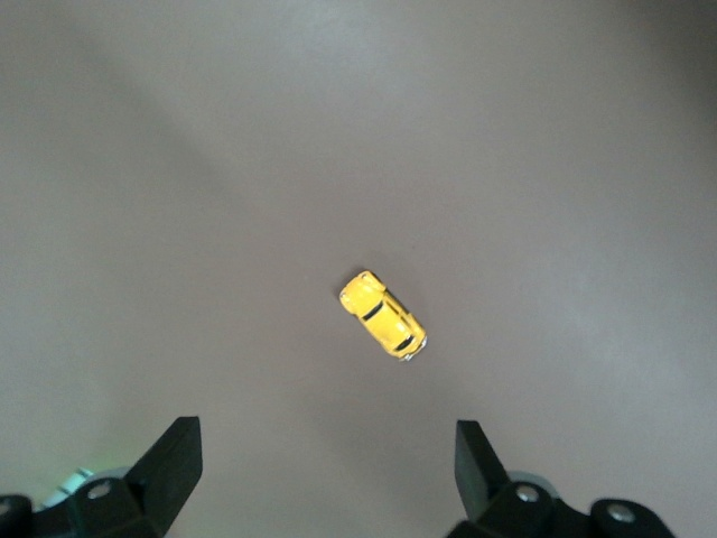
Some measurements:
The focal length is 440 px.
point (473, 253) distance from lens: 47.9 centimetres
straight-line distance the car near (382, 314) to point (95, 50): 41.8 centimetres
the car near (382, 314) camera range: 46.0 centimetres
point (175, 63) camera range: 45.9 centimetres
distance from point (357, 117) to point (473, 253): 19.3 centimetres
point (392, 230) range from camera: 47.9 centimetres
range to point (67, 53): 46.3 centimetres
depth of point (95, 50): 46.1 centimetres
